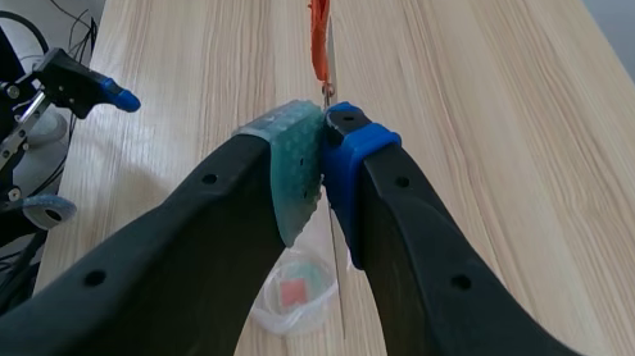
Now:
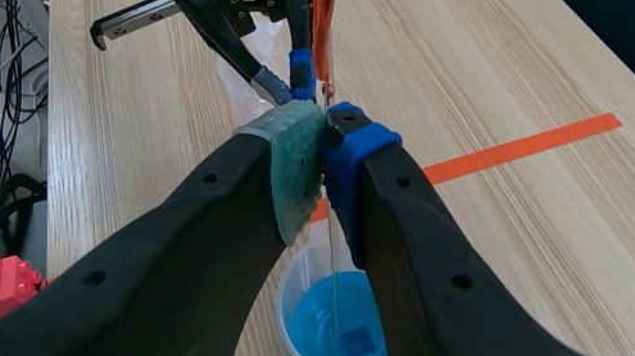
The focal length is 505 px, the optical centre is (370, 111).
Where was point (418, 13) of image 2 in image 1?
[490, 149]
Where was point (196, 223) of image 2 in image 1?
on the gripper
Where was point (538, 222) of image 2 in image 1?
out of view
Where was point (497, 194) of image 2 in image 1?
out of view
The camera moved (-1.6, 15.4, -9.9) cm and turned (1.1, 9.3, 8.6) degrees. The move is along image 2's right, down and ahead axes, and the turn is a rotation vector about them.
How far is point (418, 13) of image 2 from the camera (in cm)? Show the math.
Same point in image 1: (490, 149)
Lens distortion: small
Without the rotation = (490, 149) rotated by (-1.1, -9.3, -8.6) degrees = (411, 146)
Disparity in y = 146 - 13 = 133 px
Pixels from centre = 146 - 111 = 35 px
Depth = (focal length · move down - pixels from centre · move ahead) / disparity = (505 · 15.4 - 35 · (-9.9)) / 133 = (7777 - (-346.5)) / 133 = 8123.5 / 133 = 61.1 cm
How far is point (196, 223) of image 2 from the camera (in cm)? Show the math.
Same point in image 1: it moves with the camera, so can't triangulate
Depth ≈ 7.7 cm
